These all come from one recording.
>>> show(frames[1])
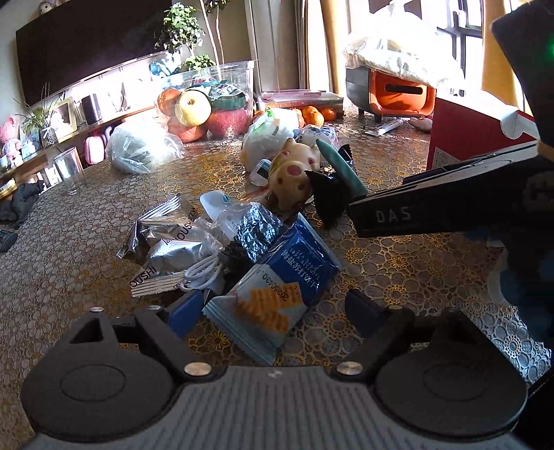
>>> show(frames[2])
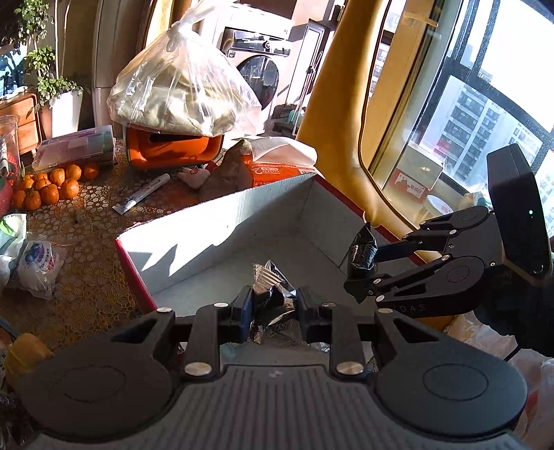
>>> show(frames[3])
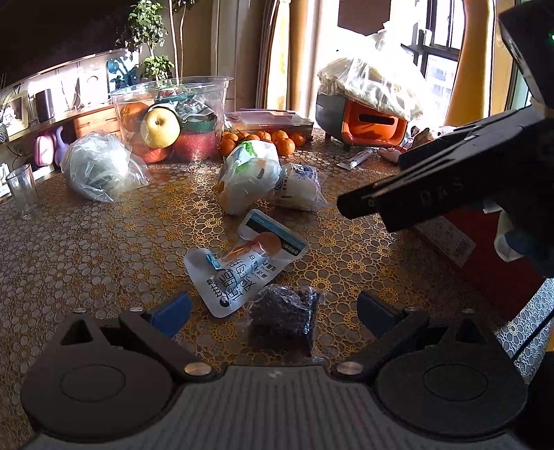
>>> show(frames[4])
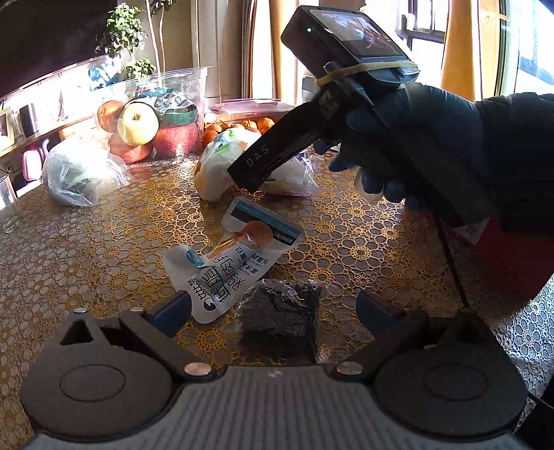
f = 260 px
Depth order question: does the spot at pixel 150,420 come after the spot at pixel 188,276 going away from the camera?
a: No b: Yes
a
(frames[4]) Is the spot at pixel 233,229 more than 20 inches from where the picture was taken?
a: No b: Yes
a
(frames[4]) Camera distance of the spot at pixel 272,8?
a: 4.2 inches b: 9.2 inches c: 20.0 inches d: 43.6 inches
d
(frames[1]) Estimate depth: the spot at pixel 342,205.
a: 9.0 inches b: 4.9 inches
a
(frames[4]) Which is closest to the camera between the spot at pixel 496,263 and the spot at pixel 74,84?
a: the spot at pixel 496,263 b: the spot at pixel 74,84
a
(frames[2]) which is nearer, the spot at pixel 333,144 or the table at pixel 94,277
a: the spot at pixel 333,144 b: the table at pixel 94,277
b
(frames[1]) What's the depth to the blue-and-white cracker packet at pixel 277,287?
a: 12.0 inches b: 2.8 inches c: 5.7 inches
c
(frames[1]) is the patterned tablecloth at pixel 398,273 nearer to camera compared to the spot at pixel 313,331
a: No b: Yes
a
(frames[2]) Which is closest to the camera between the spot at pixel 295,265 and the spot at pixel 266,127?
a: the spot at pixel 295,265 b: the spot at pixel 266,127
a
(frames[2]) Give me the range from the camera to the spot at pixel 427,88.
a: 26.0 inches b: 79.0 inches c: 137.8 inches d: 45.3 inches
a
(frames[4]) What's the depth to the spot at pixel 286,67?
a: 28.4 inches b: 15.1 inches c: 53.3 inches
c
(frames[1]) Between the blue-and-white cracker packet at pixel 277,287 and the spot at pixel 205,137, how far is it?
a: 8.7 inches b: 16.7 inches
b
